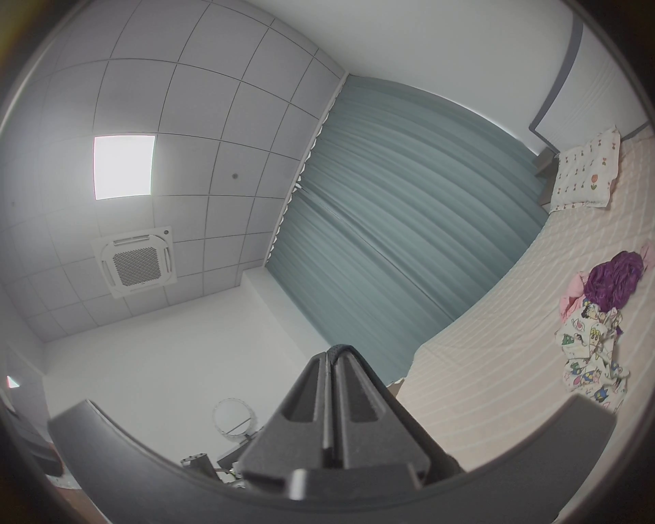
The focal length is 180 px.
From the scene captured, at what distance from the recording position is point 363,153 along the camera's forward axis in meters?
1.744

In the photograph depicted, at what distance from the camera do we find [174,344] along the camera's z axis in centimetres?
187.5

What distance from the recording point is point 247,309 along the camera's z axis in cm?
283.6

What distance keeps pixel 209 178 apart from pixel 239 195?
1.477ft

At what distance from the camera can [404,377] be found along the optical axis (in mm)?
1937

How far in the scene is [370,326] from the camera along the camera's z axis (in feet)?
6.966

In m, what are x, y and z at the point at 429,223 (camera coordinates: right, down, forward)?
(0.968, -0.365, 1.507)

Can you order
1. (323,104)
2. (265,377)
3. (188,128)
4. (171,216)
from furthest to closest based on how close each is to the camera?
(265,377), (323,104), (171,216), (188,128)

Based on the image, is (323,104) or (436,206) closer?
(436,206)

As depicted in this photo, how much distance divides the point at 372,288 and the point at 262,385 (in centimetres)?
198.7

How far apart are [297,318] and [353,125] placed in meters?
2.798

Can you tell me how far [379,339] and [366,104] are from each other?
281.7 cm

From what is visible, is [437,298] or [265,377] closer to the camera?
[437,298]

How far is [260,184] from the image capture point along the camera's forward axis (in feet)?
6.753

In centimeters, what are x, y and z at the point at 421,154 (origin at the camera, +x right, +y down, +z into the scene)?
(89.9, -102.7, 140.1)

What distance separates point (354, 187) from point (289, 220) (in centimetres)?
118.5

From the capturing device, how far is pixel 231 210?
2.025 metres

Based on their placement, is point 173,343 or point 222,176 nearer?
point 222,176

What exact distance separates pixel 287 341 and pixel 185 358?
1.497m

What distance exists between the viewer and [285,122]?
1655 mm

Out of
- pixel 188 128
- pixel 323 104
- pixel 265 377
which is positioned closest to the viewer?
pixel 188 128

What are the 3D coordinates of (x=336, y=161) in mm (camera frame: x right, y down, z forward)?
(111, -1215, 1968)

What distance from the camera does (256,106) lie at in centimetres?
132.7
